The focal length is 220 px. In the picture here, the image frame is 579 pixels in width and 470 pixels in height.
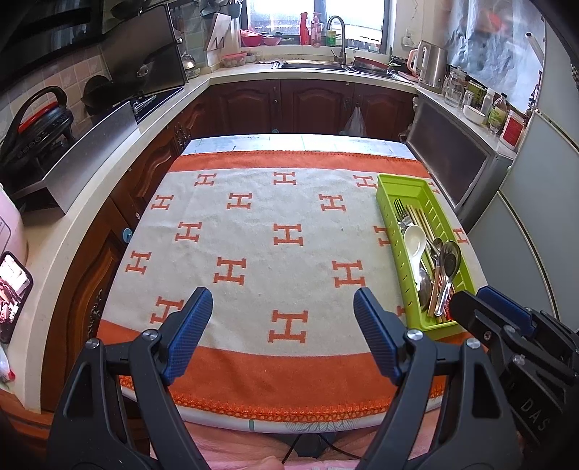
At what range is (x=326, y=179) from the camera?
45.6 centimetres

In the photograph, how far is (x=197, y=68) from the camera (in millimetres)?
915

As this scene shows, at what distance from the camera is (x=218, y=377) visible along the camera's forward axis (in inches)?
8.56

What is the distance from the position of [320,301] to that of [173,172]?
44.8 cm

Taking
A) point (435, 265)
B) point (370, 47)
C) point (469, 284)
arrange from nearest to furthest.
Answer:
point (469, 284) → point (435, 265) → point (370, 47)

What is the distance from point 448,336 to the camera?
0.747 ft

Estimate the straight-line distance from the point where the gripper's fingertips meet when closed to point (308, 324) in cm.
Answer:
16.5

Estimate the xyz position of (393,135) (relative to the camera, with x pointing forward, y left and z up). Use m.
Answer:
(1.090, -0.626, 0.525)

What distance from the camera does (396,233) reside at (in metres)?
0.320

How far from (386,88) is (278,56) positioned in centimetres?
77.2

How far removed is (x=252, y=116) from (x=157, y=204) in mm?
809

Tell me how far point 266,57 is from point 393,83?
0.844 m

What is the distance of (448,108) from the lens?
2.205 feet

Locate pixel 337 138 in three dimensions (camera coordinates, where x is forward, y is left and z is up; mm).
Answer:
(588, -154, 253)

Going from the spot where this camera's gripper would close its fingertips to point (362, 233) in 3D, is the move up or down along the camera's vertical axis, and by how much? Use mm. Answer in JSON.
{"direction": "up", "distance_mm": 25}

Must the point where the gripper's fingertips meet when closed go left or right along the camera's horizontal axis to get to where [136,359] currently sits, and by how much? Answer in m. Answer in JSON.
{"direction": "left", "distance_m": 0.051}

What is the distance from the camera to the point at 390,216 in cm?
34.2

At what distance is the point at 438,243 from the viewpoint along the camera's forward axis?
1.035 feet

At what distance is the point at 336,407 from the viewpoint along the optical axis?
19.1cm

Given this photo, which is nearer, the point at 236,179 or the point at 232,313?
the point at 232,313

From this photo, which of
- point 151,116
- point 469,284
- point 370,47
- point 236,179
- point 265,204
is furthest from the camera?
point 370,47

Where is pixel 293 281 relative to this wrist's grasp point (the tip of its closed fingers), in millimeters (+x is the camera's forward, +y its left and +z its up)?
(178, -14, -41)

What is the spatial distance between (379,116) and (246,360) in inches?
48.20

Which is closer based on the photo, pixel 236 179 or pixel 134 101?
pixel 236 179

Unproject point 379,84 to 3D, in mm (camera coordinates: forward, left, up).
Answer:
(873, -477, 716)

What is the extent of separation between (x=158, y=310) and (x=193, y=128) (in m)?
0.773

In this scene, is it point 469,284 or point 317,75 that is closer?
point 469,284
